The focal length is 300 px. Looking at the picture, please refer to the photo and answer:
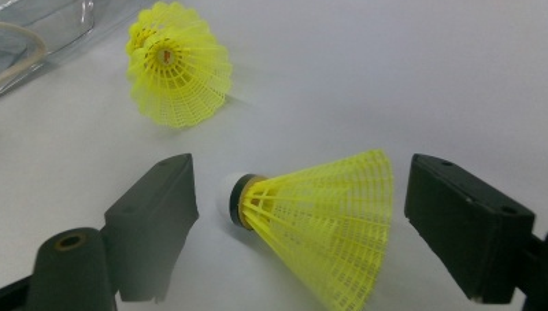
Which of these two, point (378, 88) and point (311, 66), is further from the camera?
point (311, 66)

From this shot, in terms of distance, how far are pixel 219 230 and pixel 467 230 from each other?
11.7cm

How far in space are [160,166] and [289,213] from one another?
0.191 ft

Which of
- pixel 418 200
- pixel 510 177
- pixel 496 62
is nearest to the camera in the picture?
pixel 418 200

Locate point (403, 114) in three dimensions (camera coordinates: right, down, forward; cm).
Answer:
(8.1, -2.6, 18.4)

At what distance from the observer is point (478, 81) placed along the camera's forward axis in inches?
7.49

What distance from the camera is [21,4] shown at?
37.8 cm

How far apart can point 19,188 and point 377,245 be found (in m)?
0.23

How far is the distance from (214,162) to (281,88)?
7.4cm

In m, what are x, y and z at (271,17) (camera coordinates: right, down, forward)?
(-0.002, -0.128, 0.272)

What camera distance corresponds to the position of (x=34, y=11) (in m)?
0.36

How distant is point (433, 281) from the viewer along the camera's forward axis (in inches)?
5.12

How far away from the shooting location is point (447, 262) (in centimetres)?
8.1

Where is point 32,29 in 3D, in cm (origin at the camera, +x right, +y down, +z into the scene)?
(-27.3, -14.3, 33.2)

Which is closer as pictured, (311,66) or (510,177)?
(510,177)

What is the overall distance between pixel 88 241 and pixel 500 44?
0.26 meters

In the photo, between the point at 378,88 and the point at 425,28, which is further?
the point at 425,28

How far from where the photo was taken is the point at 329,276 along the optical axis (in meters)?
0.13

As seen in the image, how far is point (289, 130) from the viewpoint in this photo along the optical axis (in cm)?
19.1

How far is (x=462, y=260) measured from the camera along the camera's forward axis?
0.246 ft

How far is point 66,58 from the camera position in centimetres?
28.5

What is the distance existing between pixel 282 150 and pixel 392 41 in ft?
0.41

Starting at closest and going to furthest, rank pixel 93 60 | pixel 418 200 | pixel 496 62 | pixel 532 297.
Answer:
pixel 532 297, pixel 418 200, pixel 496 62, pixel 93 60
